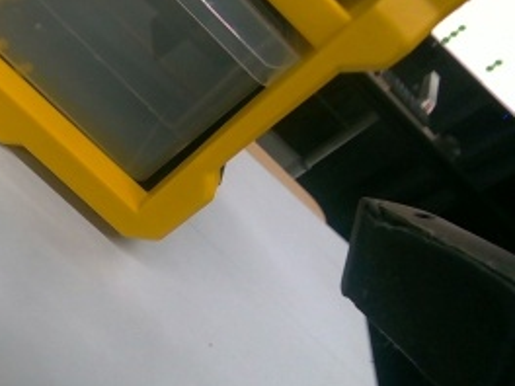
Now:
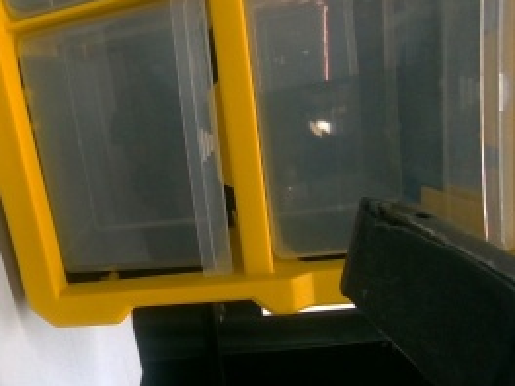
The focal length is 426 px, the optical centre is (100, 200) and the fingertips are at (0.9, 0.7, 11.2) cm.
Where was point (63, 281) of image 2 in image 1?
[139, 192]
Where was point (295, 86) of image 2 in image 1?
out of view
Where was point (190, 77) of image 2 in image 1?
out of view
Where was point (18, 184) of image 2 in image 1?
[35, 131]
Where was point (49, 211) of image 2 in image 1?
[88, 140]
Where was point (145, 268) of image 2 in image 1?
[210, 125]
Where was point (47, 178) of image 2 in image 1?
[66, 111]
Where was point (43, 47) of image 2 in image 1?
out of view
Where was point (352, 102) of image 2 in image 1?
out of view
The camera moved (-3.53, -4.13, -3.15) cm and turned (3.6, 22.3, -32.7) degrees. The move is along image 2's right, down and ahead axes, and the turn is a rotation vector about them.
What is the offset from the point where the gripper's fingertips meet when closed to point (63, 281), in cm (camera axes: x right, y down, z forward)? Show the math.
Match in image 1: (139, 192)
Lens distortion: small
With the camera's turn undone = (139, 192) rotated by (-3.6, -22.3, 32.7) degrees = (-31, 193)
Disparity in x = -31 - 63 = -94 px
Pixels from centre = -31 - 100 = -131 px
Depth = (focal length · move right - pixels from centre · move ahead) / disparity = (426 · (-3.53) - (-131) · (-3.15)) / (-94) = (-1503.78 - 412.65) / (-94) = -1916.43 / (-94) = 20.4 cm
Right of the camera = (x - centre x) · depth / focal length = (63 - 100) · 20.4 / 426 = -1.8 cm
Down from the camera = (y - centre y) · depth / focal length = (281 - 200) · 20.4 / 426 = 3.9 cm
Offset = (right, down, depth) - fingertips = (-1.8, 3.9, 20.4) - (0.9, 0.7, 11.2) = (-2.7, 3.2, 9.2) cm
Between the fingers? no
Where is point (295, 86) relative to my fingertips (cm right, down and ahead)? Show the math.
Match in image 1: out of view, so can't triangulate
Estimated depth ≈ 16.3 cm
Right of the camera = (x - centre x) · depth / focal length = (295 - 100) · 16.3 / 426 = 7.5 cm
Down from the camera = (y - centre y) · depth / focal length = (86 - 200) · 16.3 / 426 = -4.4 cm
Offset = (right, down, depth) - fingertips = (7.5, -4.4, 16.3) - (0.9, 0.7, 11.2) = (6.6, -5.1, 5.1) cm
Between the fingers? no
